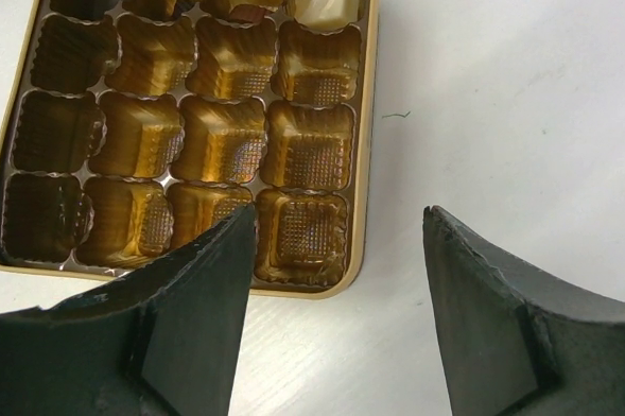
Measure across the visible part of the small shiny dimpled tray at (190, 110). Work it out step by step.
Real span ≈ 18.1 cm
Opposite edges: (13, 95), (370, 119)
Span in pixels = √((370 - 13)² + (119 - 95)²) = 358 px
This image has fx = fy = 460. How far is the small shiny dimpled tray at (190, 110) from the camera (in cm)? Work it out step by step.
Depth = focal length · real span / span in pixels = 460 · 18.1 / 358 = 23.3 cm
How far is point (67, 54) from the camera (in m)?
0.251
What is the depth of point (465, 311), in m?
0.099
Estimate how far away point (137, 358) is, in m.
0.064
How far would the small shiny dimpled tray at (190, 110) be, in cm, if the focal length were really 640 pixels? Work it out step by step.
Depth = focal length · real span / span in pixels = 640 · 18.1 / 358 = 32.4 cm
